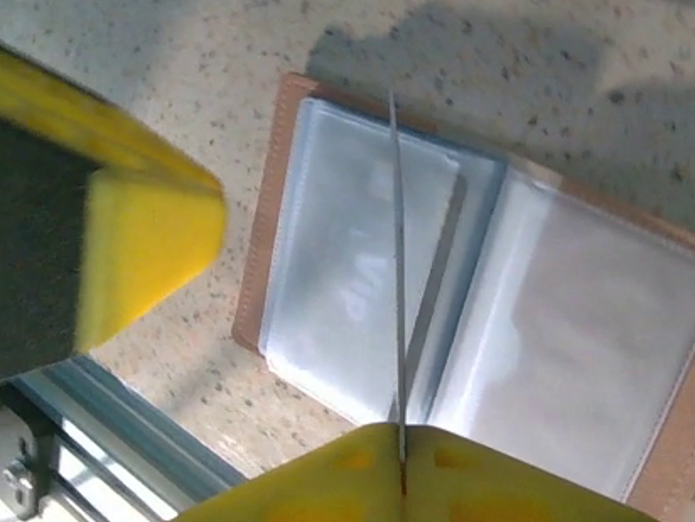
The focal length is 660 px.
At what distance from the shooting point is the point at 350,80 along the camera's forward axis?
20.7 cm

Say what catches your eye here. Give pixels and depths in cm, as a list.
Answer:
- card holder (562, 326): 16.6 cm

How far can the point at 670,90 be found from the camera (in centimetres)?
15.3

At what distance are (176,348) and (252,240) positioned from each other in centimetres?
7.6

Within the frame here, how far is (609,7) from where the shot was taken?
157mm

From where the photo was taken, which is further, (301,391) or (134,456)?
(134,456)

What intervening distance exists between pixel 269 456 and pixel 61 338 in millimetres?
162

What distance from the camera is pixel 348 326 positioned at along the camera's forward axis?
21.1 centimetres

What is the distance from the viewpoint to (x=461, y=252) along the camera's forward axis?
18.3cm

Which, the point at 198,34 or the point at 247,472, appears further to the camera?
the point at 247,472

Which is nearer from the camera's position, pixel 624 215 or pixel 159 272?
pixel 159 272

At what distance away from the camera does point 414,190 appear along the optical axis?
18.4 cm

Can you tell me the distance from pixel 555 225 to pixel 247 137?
0.397ft

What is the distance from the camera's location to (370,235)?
0.197 meters

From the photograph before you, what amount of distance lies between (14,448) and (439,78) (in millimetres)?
322

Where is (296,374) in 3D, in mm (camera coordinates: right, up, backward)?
(-17, -38, -229)

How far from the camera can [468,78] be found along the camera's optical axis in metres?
0.183

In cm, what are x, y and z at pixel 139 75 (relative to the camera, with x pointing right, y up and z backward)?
(-8.3, 7.4, -26.5)
